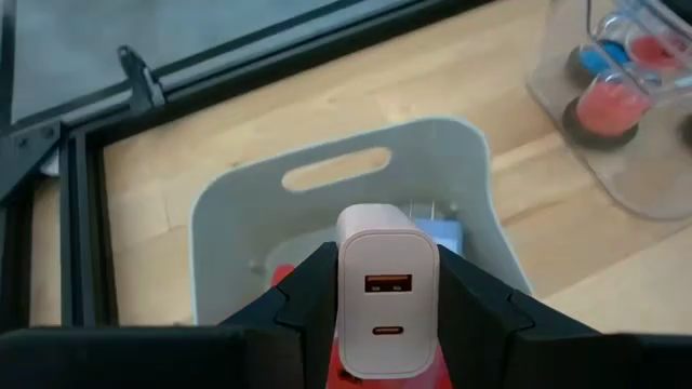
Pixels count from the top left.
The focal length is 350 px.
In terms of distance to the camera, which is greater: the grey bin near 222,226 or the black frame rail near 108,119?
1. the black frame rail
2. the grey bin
1
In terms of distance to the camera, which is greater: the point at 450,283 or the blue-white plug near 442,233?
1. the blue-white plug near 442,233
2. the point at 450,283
1
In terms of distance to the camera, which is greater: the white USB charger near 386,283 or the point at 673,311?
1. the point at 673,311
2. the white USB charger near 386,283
1
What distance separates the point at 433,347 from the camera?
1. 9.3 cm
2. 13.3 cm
1
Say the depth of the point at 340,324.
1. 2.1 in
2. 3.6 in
2
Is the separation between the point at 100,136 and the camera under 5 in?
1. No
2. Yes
1
